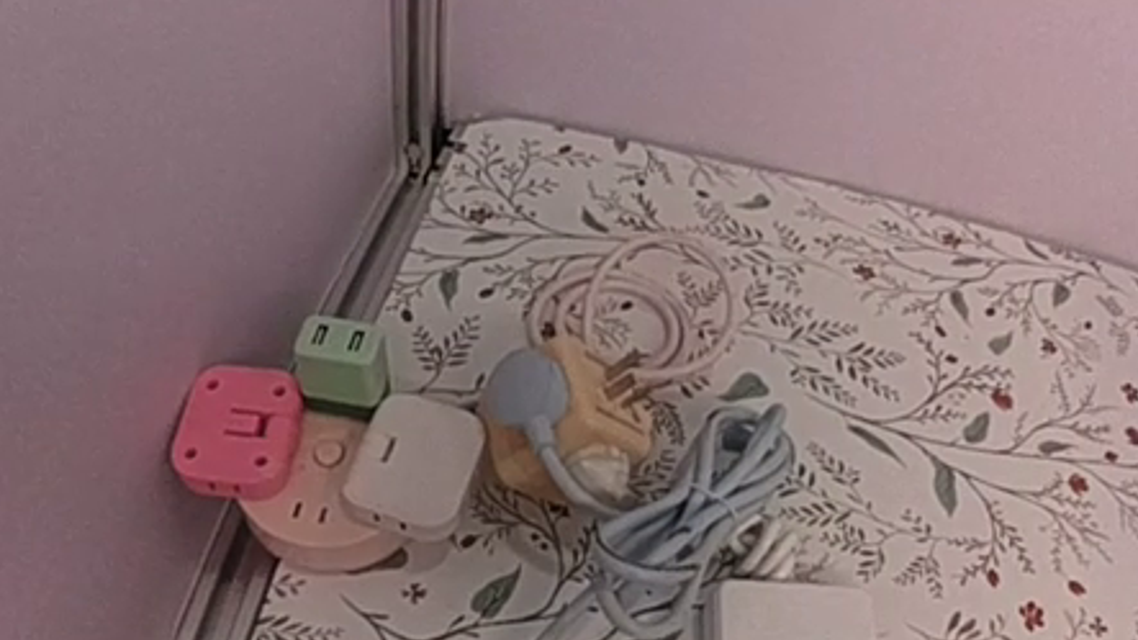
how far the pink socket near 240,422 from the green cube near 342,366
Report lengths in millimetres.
59 millimeters
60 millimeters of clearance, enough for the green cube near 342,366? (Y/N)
Y
